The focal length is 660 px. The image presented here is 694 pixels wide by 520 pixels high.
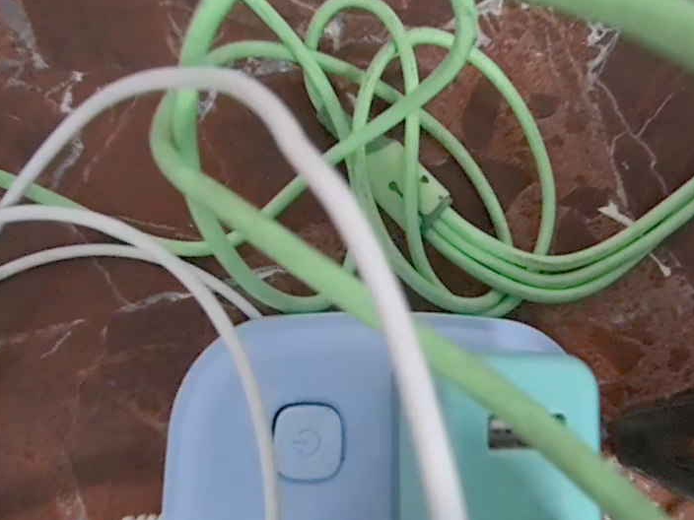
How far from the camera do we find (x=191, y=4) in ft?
0.599

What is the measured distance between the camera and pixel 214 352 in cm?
14.1

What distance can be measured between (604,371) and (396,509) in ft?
0.272

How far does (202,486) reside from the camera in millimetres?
137

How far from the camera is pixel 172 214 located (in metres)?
0.177

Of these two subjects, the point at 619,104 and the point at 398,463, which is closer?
the point at 398,463

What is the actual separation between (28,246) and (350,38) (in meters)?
0.099

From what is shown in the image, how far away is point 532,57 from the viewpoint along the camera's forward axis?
0.189 meters

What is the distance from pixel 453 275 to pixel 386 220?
0.023m

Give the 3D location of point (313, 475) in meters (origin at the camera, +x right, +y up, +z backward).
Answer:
(-0.007, -0.042, -0.135)

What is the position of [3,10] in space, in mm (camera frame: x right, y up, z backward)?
(-89, 60, -178)

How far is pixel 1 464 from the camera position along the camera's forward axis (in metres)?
0.168

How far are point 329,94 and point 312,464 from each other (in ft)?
0.290

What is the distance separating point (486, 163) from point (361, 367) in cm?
7.4

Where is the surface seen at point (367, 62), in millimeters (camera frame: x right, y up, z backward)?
(6, 50, -185)

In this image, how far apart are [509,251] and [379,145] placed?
0.044m

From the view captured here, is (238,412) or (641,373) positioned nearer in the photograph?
(238,412)

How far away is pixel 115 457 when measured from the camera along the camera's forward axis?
0.170m

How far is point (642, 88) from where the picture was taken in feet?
0.628

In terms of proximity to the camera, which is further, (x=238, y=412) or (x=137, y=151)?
(x=137, y=151)

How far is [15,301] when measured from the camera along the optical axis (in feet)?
0.563
